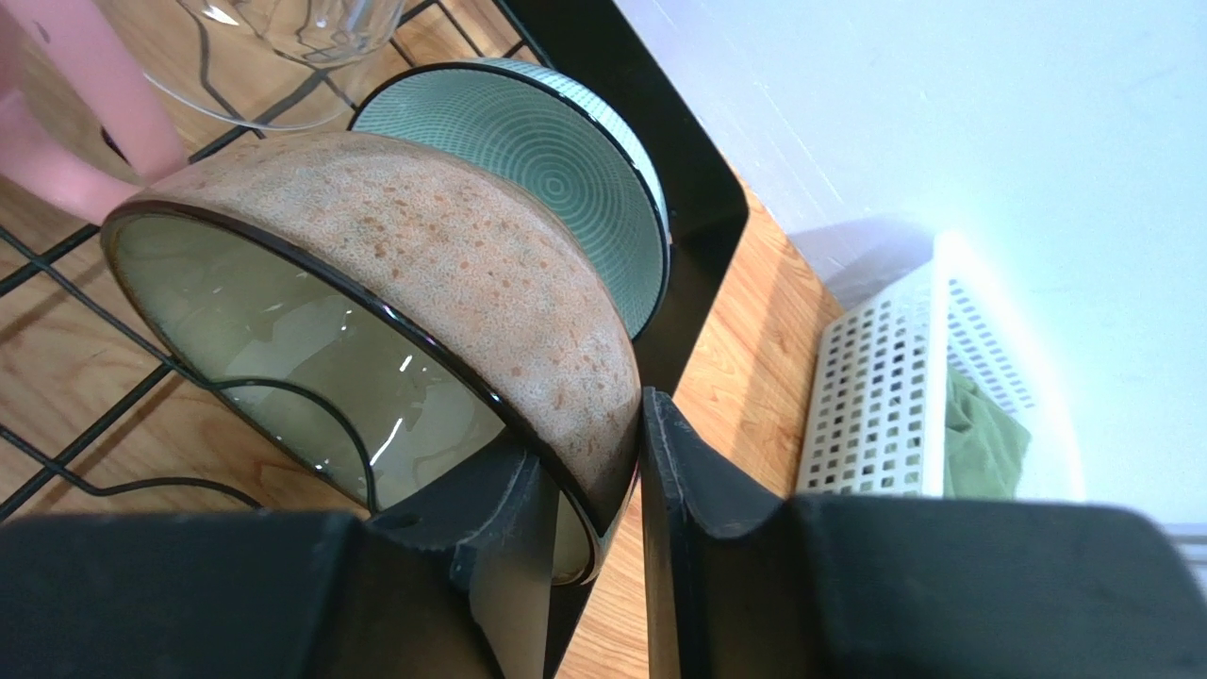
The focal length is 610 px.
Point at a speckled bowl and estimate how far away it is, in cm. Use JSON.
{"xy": [337, 265], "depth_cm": 9.1}
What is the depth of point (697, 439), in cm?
10.9
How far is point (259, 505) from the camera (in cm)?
18.9
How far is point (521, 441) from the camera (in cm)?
10.3
